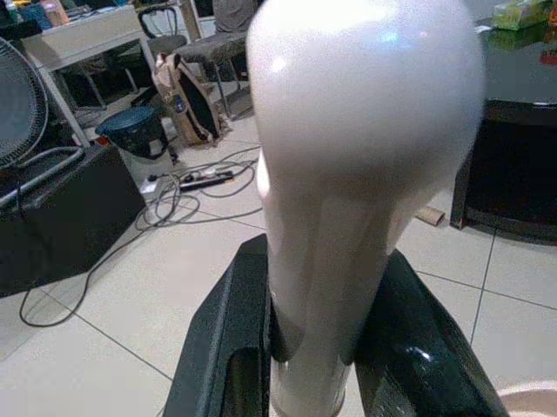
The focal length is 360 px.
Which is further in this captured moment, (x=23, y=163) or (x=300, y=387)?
(x=23, y=163)

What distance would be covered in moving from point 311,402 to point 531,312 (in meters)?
0.895

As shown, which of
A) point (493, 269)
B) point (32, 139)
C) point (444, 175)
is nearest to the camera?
point (444, 175)

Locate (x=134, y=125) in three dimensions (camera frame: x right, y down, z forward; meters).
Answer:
(-0.578, -0.329, 1.398)

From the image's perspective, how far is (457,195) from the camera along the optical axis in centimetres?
92.3

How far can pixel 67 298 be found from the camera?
42.50 inches

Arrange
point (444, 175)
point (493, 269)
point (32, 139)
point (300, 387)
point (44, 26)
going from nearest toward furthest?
point (444, 175) < point (300, 387) < point (493, 269) < point (32, 139) < point (44, 26)

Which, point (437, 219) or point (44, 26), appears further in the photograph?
point (44, 26)

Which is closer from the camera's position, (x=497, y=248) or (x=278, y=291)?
(x=278, y=291)

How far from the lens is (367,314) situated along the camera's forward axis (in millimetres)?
65

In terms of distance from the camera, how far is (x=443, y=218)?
1.017 metres

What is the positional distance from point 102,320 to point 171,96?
3.389 feet

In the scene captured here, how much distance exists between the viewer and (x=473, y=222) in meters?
0.978

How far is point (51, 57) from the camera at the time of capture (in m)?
1.260

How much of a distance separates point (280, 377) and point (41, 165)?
52.86 inches

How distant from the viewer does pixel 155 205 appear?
1.400 metres

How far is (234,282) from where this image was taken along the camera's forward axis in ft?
0.227

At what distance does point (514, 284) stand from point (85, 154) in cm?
131.7

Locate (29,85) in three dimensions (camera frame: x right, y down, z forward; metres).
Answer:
(-0.751, -0.369, 1.052)

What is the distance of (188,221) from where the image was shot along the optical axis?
1.274m

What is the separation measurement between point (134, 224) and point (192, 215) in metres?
0.228

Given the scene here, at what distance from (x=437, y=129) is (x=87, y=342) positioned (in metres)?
1.090

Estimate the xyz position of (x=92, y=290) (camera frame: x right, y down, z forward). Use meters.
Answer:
(-0.577, 0.253, 1.084)
